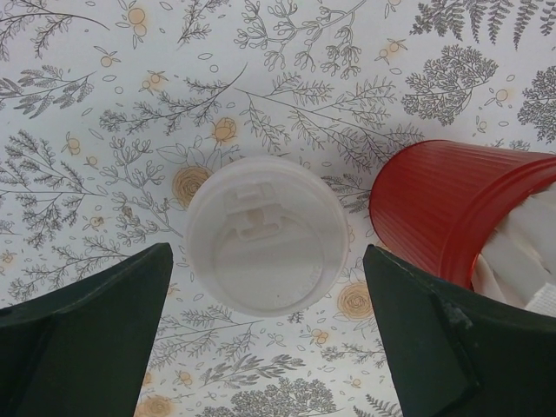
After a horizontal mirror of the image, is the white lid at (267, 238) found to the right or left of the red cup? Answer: right
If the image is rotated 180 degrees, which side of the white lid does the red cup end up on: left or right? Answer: left
